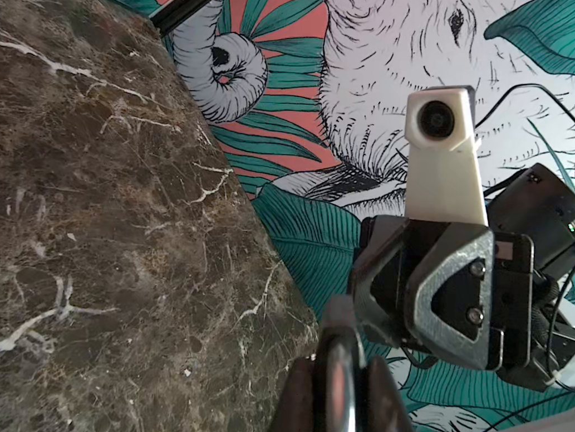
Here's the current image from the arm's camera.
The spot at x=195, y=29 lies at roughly 0.75 meters from the camera.
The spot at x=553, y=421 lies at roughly 0.39 meters from the camera.
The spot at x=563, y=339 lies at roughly 0.27 meters from the camera.
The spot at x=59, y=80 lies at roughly 0.42 meters from the camera.
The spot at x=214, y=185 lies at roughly 0.61 meters from the camera.
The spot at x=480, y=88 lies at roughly 0.62 meters from the camera.
